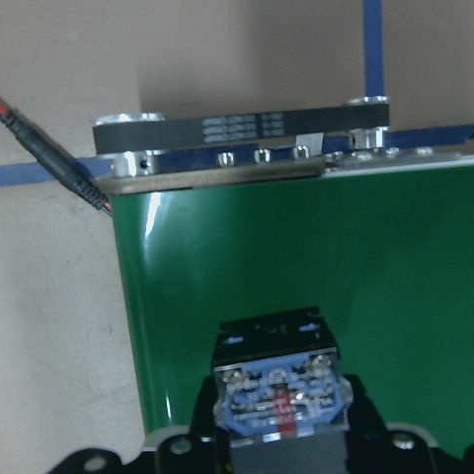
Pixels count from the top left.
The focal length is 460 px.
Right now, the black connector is 15.5 centimeters from the gripper tips.
